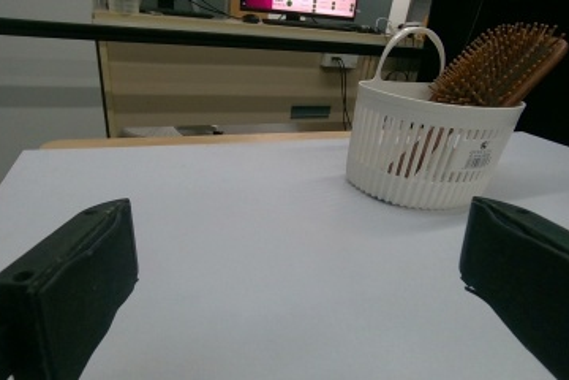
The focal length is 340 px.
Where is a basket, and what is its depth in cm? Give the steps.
Position in the image: (427, 144)
Endpoints: (358, 92), (498, 159)
Apparent size = √((498 - 358)² + (159 - 92)²) = 155 px
Actual size ≈ 14.2 cm
Distance = focal length × actual size / apparent size = 340 × 14.2 / 155 = 31.1 cm
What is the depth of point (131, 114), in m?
1.380
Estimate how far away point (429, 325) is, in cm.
19.9
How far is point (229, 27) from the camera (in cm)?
130.2
